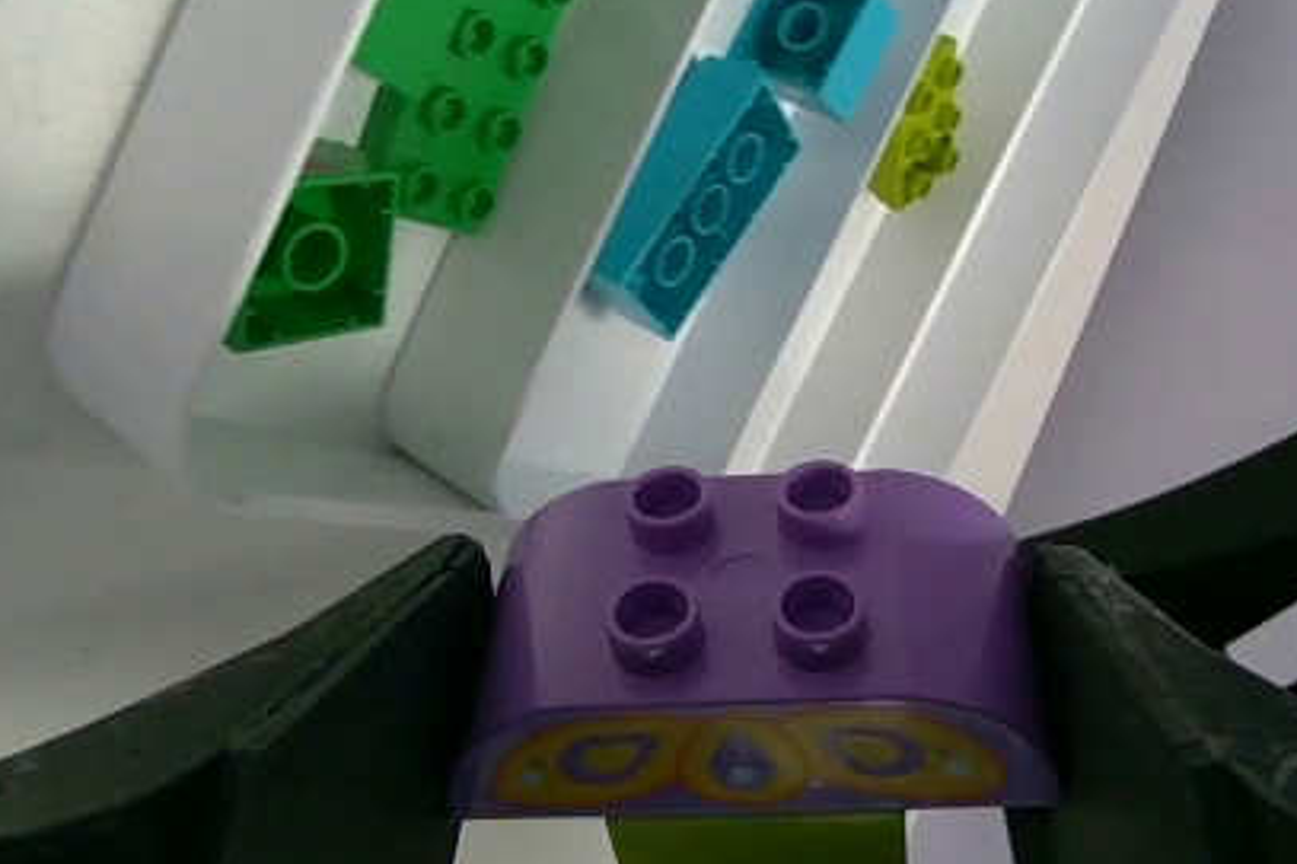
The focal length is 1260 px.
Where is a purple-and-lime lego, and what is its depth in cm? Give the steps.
Position in the image: (798, 642)
Edge pixels: (491, 645), (1027, 633)
Size in pixels = sqrt((1027 - 491)^2 + (645 - 633)^2) = 536 px
Physical size ≈ 5.4 cm
Distance = focal length * physical size / size in pixels = 1260 * 5.4 / 536 = 12.7 cm
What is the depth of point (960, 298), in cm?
50.4
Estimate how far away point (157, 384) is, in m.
0.20
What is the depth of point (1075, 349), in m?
0.74
